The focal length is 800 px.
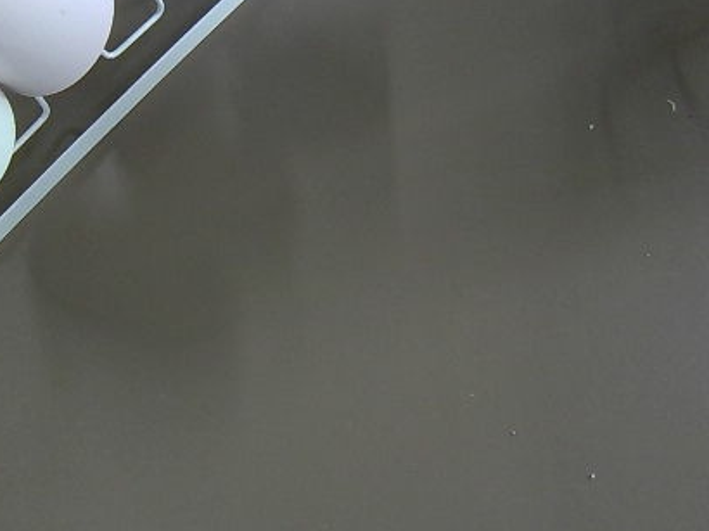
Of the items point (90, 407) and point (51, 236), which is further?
point (51, 236)

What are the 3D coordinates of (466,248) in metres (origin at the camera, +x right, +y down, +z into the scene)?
(0.059, -0.009, 0.421)

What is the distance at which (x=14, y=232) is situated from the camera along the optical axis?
1.460 ft

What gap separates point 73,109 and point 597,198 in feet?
0.965

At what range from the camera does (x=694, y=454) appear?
0.383 meters

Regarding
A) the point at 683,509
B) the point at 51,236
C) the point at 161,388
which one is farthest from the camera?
the point at 51,236

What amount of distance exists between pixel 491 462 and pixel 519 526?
0.104 ft

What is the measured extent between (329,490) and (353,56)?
0.237m

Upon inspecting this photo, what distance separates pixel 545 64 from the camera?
0.445 m

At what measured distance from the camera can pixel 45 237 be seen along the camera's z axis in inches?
17.42

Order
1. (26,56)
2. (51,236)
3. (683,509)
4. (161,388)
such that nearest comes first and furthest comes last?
(26,56) < (683,509) < (161,388) < (51,236)

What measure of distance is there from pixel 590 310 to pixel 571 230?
0.142ft

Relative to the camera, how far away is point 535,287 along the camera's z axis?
0.412 m

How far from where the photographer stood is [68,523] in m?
0.401

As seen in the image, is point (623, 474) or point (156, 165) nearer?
point (623, 474)

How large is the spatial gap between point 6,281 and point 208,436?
5.51 inches

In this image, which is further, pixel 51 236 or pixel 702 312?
pixel 51 236

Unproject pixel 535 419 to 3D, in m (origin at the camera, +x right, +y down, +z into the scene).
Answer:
(0.089, 0.076, 0.395)

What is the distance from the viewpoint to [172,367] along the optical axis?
0.418 m

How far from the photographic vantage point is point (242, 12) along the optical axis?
0.470m

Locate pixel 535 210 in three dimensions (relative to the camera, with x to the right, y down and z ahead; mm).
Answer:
(96, -29, 423)

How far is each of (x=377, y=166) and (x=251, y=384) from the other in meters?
0.134

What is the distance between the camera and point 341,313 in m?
0.417
